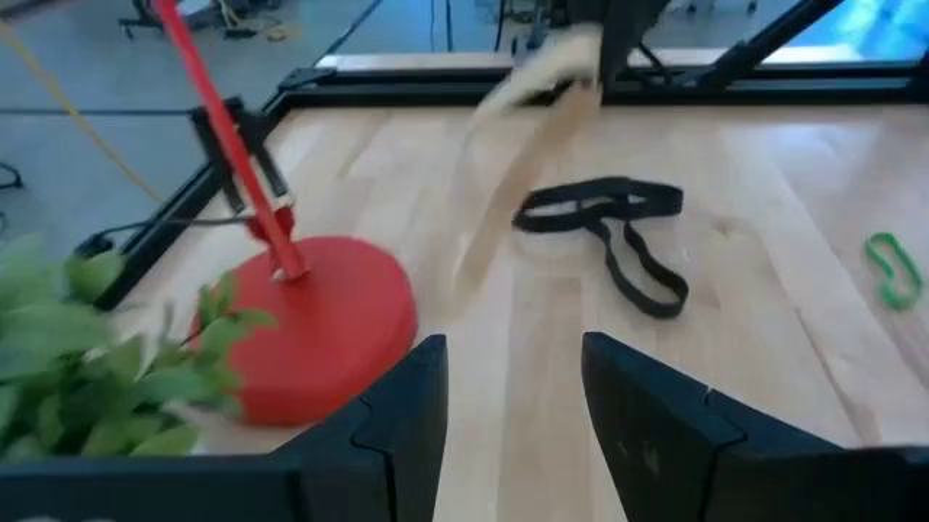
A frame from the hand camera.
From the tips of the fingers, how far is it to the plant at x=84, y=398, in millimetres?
144
